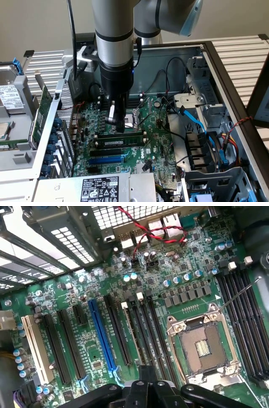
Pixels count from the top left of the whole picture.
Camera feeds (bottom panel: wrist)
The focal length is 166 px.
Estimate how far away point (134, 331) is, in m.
0.210
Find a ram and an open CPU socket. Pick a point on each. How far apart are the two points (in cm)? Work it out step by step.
Ram: at (131, 332), depth ~ 20.7 cm
Open CPU socket: at (204, 347), depth ~ 21.0 cm
Offset in the image plane ~ 9.5 cm
Depth offset = 21.0 - 20.7 = 0.3 cm
Distance = sqrt(offset in the image plane**2 + depth offset**2) = sqrt(9.5**2 + 0.3**2) = 9.5 cm
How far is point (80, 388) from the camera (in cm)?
21.1
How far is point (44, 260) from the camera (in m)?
0.162
